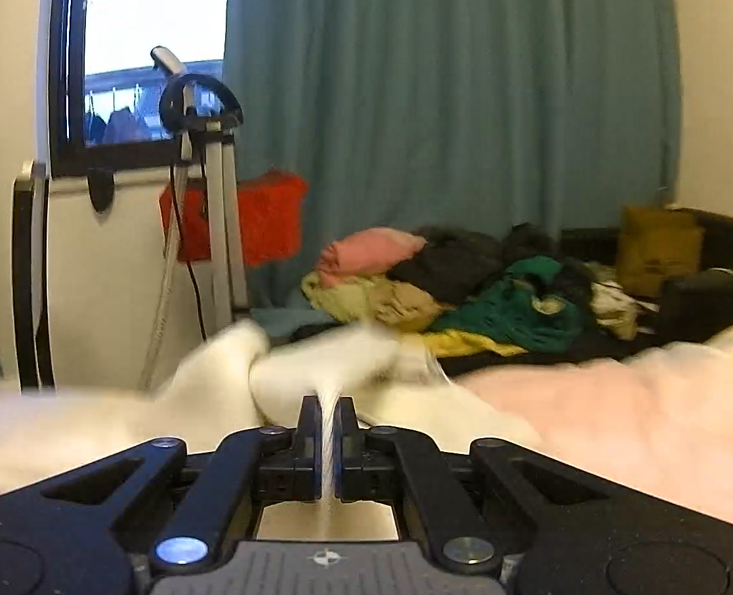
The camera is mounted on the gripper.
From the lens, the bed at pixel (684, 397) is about 50.2 cm away.
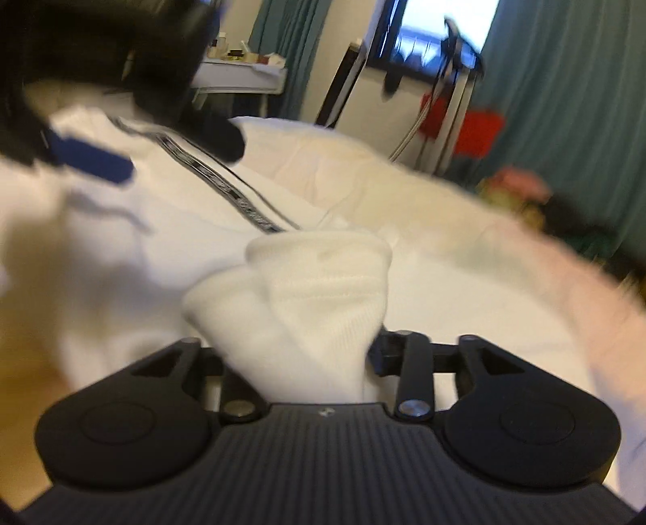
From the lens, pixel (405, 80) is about 141.3 cm away.
